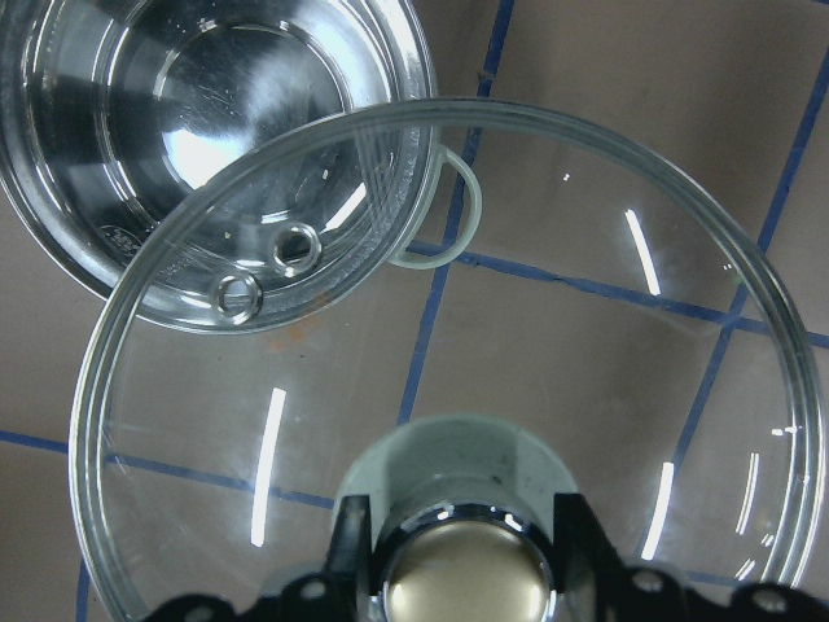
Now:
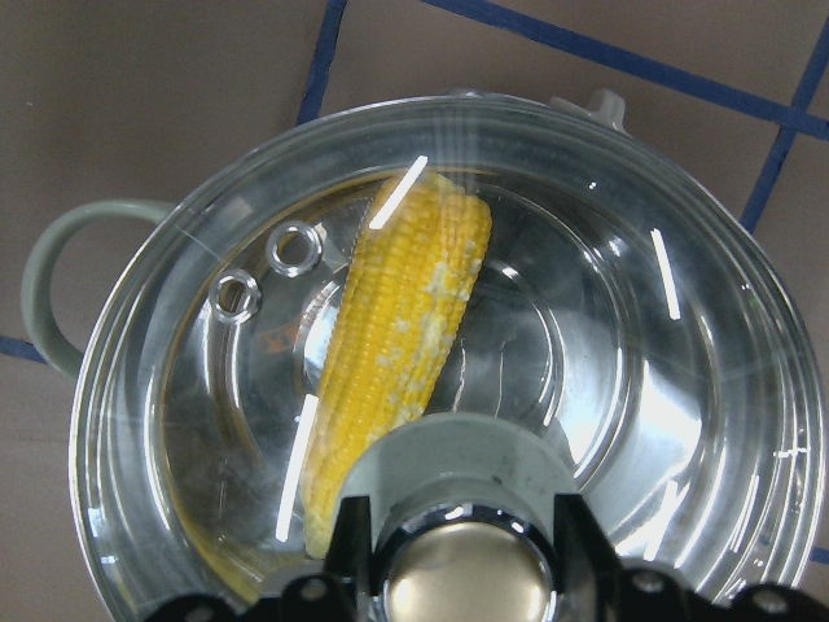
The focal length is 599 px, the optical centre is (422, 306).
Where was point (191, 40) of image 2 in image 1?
out of view
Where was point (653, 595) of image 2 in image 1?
on the gripper
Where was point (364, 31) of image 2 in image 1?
out of view
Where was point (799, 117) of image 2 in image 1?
out of view
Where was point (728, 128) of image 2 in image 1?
out of view
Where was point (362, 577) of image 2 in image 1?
on the gripper
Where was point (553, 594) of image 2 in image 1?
moved
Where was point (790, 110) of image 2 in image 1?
out of view
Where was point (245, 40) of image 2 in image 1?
out of view
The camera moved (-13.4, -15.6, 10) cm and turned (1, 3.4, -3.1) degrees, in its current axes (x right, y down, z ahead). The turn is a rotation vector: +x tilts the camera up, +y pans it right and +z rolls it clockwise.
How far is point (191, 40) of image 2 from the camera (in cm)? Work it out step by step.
In image 1: out of view, so can't triangulate
Estimated depth ≈ 29.1 cm
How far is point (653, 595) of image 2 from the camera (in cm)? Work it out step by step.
In image 1: it moves with the camera, so can't triangulate
Estimated depth ≈ 10.6 cm
